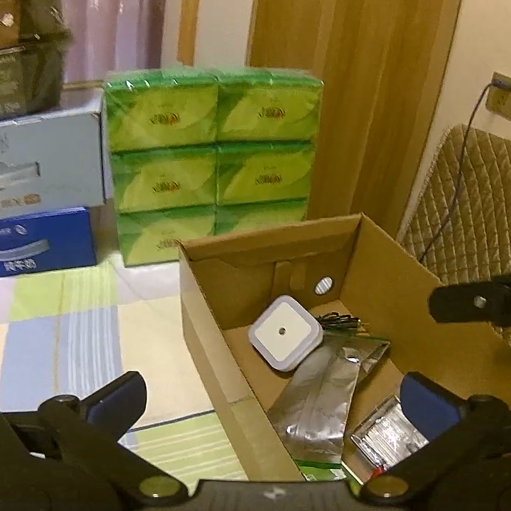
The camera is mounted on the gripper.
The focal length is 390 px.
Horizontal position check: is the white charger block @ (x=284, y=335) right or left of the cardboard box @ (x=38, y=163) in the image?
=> Right.
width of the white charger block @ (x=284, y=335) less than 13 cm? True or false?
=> True.
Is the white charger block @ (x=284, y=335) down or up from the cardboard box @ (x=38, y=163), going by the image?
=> Down.
